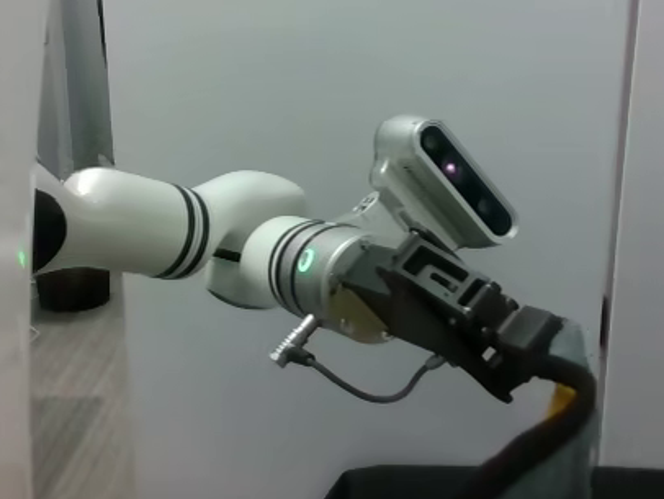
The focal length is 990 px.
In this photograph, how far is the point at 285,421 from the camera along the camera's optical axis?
0.852m

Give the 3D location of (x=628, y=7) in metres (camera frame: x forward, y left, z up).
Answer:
(0.711, -0.214, 0.175)

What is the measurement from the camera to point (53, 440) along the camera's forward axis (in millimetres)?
2336

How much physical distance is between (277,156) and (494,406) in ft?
0.909

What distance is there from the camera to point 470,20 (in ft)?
2.379

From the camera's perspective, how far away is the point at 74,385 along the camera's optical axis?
2587mm

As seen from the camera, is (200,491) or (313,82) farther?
(200,491)

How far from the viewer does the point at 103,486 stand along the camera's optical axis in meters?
2.146

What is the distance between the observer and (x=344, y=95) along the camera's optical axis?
0.751 m

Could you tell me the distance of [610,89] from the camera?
0.729 m

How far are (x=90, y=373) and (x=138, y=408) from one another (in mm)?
1843

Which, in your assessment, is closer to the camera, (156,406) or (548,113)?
(548,113)

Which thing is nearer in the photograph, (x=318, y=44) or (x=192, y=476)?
(x=318, y=44)

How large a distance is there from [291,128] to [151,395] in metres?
0.272

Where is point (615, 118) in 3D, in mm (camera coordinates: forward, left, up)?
(736, -211, 98)

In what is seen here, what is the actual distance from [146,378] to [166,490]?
105 mm

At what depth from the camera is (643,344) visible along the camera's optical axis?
79.2 centimetres

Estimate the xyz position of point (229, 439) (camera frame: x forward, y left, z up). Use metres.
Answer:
(0.864, 0.088, -0.163)

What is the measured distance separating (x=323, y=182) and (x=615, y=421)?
310 mm

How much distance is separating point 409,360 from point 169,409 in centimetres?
21.3

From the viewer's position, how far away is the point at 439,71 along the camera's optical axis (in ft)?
2.422
